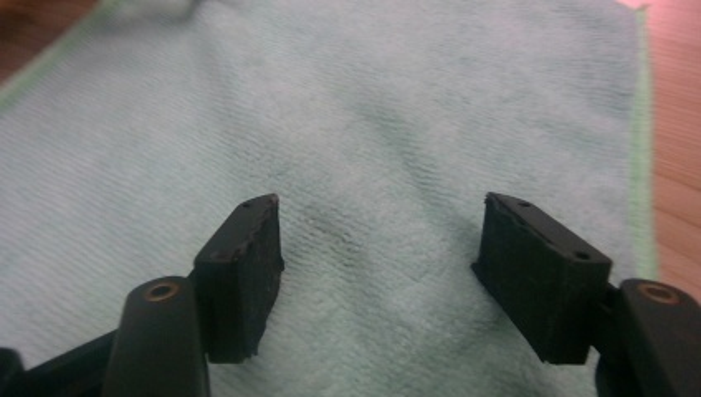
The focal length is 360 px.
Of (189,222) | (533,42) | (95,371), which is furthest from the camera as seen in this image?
(533,42)

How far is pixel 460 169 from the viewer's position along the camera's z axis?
12.5 centimetres

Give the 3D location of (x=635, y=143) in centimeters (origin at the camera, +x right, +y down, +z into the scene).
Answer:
(10.1, -1.9, 12.6)

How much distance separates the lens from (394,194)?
0.400 feet

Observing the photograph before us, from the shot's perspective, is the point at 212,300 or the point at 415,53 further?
the point at 415,53

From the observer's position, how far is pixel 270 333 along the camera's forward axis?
0.102 metres

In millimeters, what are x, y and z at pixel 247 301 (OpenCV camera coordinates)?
(-19, 19, 67)

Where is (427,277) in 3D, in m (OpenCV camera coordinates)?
(0.023, 0.024, 0.107)

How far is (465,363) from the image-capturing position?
9.5 centimetres

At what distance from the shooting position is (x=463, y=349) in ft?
0.316

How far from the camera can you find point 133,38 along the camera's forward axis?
175 millimetres

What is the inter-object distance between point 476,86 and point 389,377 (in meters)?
0.113

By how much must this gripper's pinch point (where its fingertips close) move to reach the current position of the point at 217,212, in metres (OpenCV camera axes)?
(-0.054, -0.002, 0.010)

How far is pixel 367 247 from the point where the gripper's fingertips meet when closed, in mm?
9

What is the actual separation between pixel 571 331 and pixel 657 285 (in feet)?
0.053

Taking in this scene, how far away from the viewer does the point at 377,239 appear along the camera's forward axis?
0.114 m

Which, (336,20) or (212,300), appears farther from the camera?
(336,20)

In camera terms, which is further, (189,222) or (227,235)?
(189,222)

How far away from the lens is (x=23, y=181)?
13.5cm

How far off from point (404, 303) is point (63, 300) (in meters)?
0.104

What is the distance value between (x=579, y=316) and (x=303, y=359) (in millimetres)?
67

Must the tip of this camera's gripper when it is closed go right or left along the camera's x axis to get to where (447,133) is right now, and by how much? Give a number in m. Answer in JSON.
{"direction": "right", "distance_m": 0.027}

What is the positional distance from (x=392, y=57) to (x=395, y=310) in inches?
4.25

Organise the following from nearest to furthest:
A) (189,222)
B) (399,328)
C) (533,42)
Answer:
1. (399,328)
2. (189,222)
3. (533,42)

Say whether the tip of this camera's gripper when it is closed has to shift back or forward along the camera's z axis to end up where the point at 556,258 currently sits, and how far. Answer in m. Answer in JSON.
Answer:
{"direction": "back", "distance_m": 0.048}

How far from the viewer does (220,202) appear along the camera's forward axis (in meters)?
0.124
